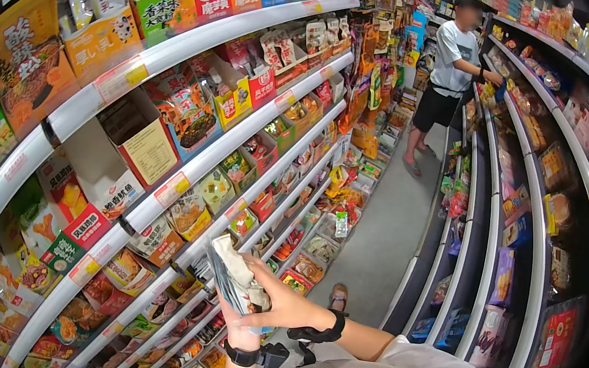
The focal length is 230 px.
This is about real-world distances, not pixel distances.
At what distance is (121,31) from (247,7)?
229 millimetres

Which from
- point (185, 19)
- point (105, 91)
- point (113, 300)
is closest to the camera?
point (105, 91)

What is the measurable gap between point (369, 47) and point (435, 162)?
1.533 metres

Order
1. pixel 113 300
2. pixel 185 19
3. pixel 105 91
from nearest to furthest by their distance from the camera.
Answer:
pixel 105 91, pixel 185 19, pixel 113 300

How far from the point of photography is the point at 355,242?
148.4 centimetres

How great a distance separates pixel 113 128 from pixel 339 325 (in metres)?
0.549

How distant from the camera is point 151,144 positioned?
1.028 feet

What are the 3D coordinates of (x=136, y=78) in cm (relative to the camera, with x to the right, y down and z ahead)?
(-19.8, -13.2, 21.6)

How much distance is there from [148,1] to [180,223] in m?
0.483

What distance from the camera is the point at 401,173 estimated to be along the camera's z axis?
71.99 inches

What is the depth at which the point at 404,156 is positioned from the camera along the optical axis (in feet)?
6.269

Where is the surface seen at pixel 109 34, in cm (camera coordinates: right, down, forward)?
(-21.9, -17.6, 16.0)

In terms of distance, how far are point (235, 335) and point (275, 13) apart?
1.905 feet

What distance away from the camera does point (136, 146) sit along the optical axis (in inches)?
11.42

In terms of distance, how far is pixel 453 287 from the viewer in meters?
0.705

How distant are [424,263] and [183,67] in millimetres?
1700

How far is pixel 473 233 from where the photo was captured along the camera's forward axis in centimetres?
82.6

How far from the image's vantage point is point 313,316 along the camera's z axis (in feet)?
0.971

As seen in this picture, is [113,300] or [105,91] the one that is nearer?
[105,91]

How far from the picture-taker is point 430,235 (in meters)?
1.431

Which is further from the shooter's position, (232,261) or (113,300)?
(113,300)

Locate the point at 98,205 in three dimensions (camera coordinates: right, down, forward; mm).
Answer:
(-306, 40, 264)
